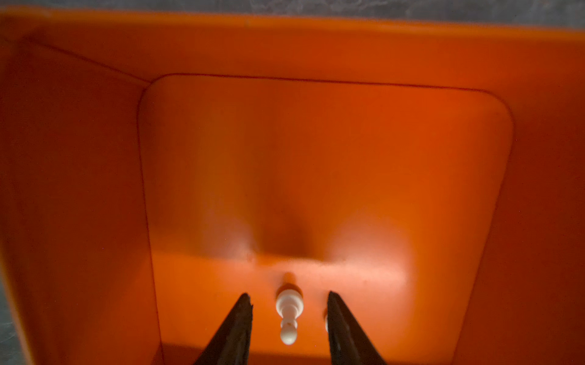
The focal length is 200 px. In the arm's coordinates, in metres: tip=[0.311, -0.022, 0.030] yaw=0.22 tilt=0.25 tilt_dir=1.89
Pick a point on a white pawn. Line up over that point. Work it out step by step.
White pawn: at (289, 300)
Going straight down, the gripper lands at: (289, 272)
Error right in the picture ≈ 0.000 m
Error up in the picture ≈ -0.013 m
Picture right, in the arm's axes = (cos(yaw), sin(yaw)) = (cos(0.22), sin(0.22)) = (0.976, 0.218)
Picture up, in the arm's axes = (-sin(yaw), cos(yaw)) = (-0.218, 0.976)
Move = error right × picture right + error up × picture up = 0.000 × (0.976, 0.218) + (-0.013) × (-0.218, 0.976) = (0.003, -0.013) m
Target = tip + move = (0.311, -0.022) + (0.003, -0.013) = (0.314, -0.035) m
Length of the move = √(0.003² + (-0.013)²) = 0.013 m
Lined up before moving (within 0.02 m)? 0.013 < 0.02, so yes
